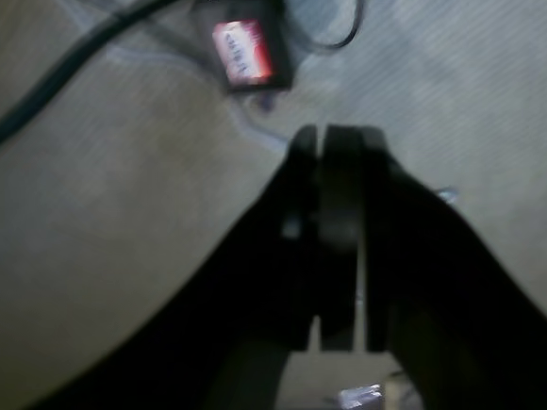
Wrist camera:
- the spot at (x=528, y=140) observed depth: 228 mm
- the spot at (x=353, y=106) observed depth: 230 mm
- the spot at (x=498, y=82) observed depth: 213 mm
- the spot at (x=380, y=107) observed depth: 228 mm
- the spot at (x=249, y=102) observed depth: 235 mm
